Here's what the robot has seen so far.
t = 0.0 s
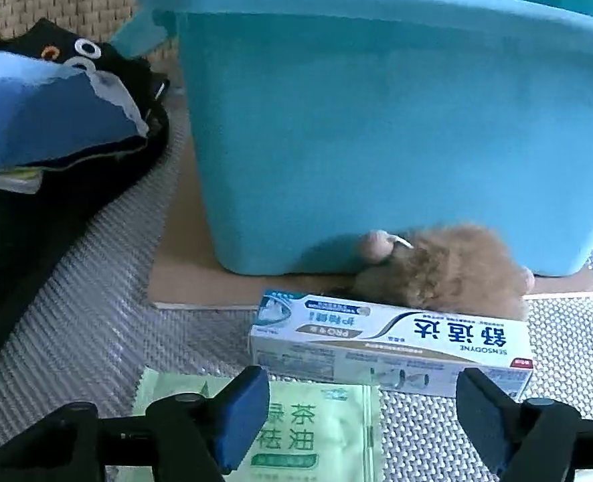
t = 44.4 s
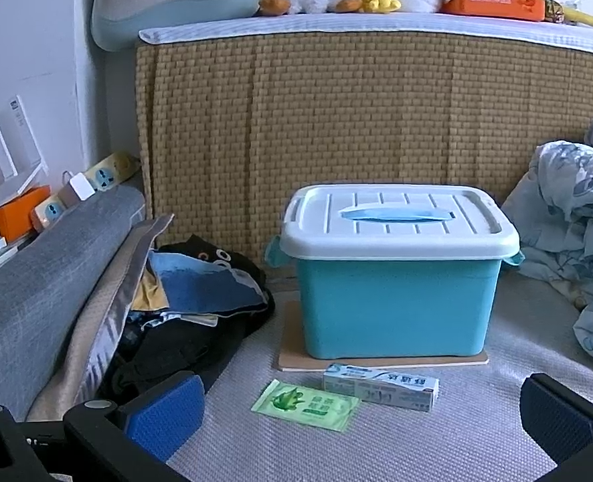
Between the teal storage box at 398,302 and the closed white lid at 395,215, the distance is 10 cm.
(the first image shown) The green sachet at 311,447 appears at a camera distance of 18 cm.
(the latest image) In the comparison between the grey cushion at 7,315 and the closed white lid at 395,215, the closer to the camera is the grey cushion.
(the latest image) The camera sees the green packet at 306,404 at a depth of 50 cm.
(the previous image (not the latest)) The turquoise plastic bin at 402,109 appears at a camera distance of 18 cm.
